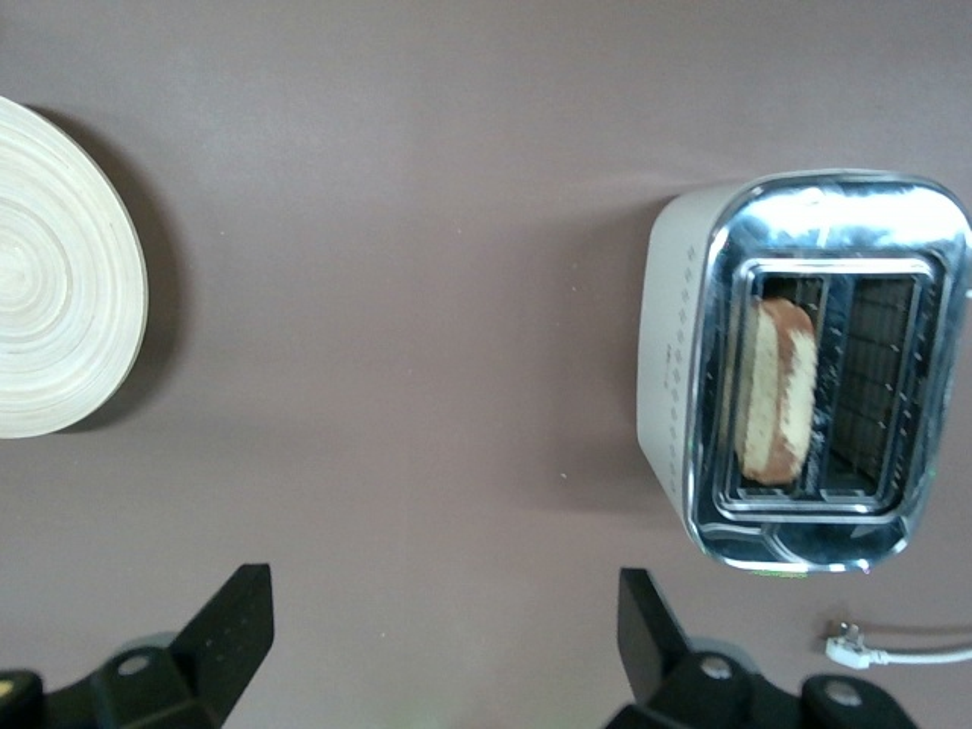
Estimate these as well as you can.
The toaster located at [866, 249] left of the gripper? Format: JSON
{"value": false}

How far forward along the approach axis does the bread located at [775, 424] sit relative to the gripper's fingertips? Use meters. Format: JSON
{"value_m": 0.188}

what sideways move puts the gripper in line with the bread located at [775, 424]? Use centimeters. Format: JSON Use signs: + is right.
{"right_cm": 18.4}

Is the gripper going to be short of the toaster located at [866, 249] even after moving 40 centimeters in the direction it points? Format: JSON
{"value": false}

